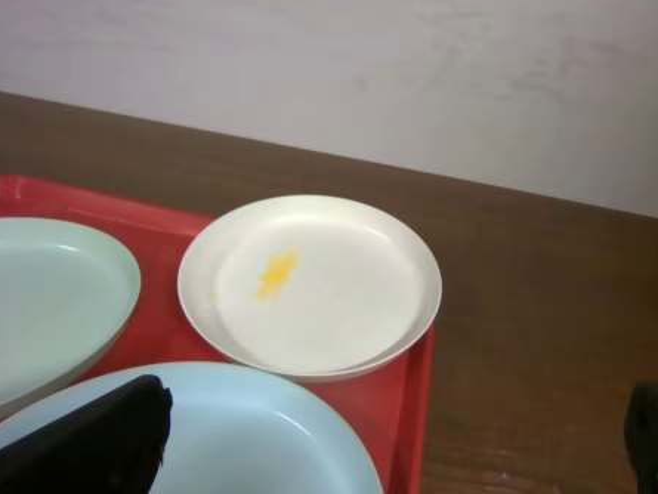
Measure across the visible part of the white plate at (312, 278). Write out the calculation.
True size ≈ 18.5 cm
Edges: (178, 287), (439, 287)
Size in pixels = 439 - 178 = 261 px
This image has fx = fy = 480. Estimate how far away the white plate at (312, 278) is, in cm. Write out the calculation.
Depth = focal length * true size / size in pixels = 480 * 18.5 / 261 = 34.0 cm
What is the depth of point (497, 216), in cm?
55.1
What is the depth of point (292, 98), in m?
0.595
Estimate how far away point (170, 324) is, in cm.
32.0
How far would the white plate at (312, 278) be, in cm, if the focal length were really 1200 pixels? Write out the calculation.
Depth = focal length * true size / size in pixels = 1200 * 18.5 / 261 = 85.1 cm
